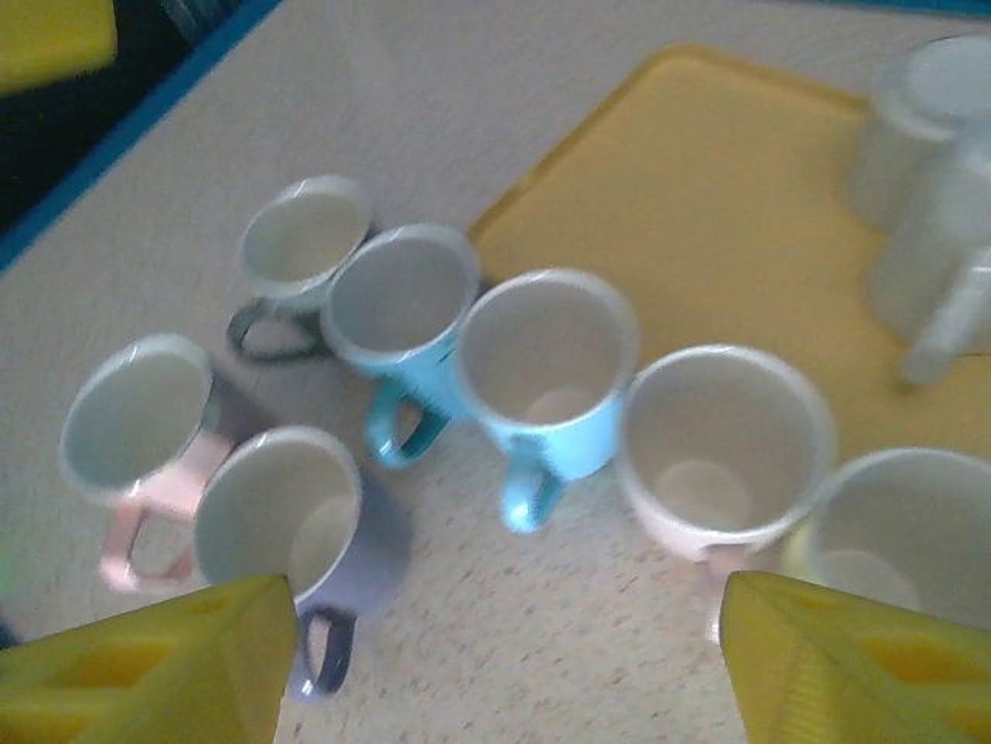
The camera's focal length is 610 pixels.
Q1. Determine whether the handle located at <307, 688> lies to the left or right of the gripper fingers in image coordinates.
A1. Left

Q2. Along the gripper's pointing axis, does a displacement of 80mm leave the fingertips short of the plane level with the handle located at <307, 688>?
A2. Yes

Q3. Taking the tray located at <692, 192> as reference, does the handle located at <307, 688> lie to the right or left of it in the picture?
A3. Left

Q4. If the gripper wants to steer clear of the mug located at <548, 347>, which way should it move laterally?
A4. Left

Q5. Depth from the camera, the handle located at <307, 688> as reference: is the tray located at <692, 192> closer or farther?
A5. Farther

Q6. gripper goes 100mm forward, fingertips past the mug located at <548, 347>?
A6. No

